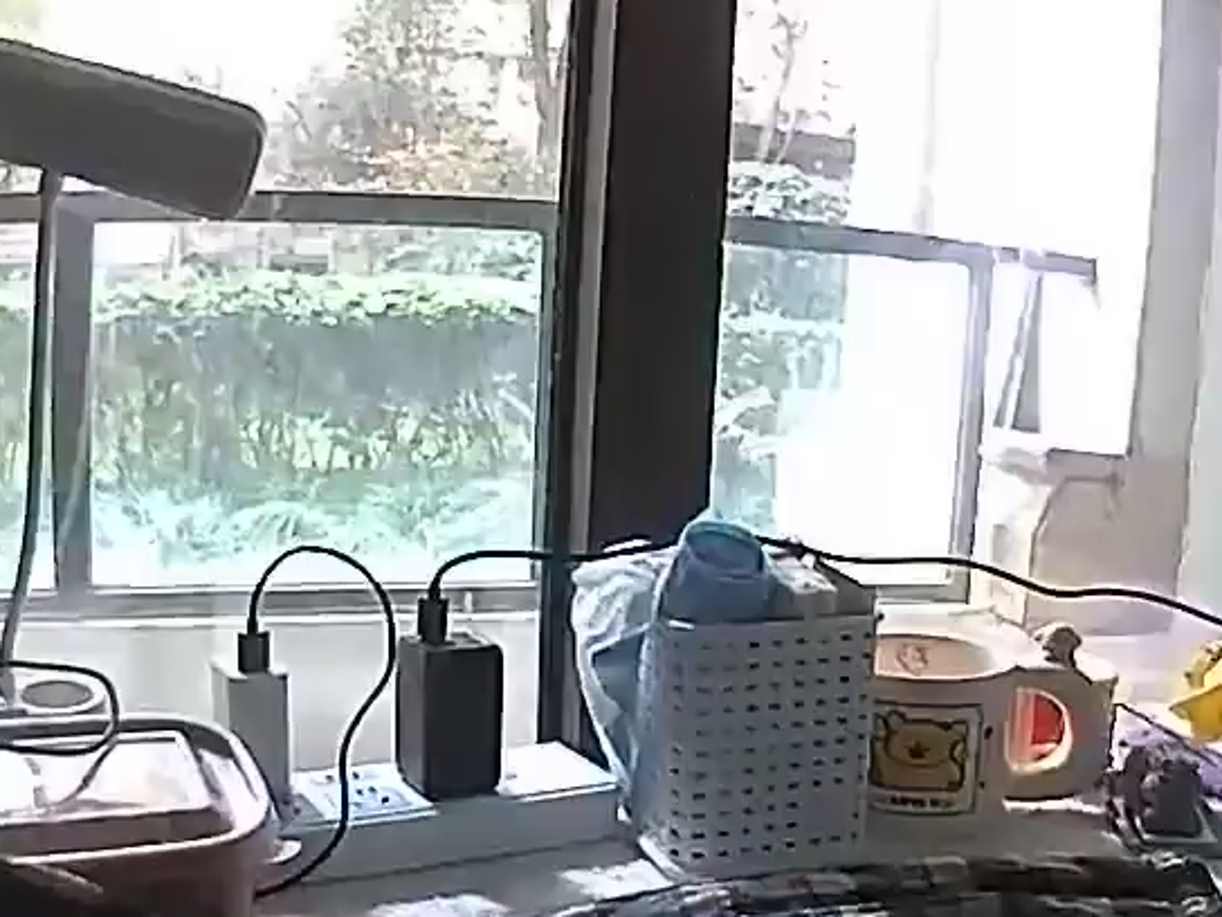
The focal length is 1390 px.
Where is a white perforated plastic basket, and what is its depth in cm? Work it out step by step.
Pixel: (753, 722)
Opposite edges: (639, 741), (870, 741)
Apparent span = 870 - 639 = 231 px
Real span ≈ 10.0 cm
Distance from the camera = focal length * real span / apparent span = 1390 * 10.0 / 231 = 60.2 cm
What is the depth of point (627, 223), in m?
0.649
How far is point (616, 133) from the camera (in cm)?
63.5
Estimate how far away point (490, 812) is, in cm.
59.7
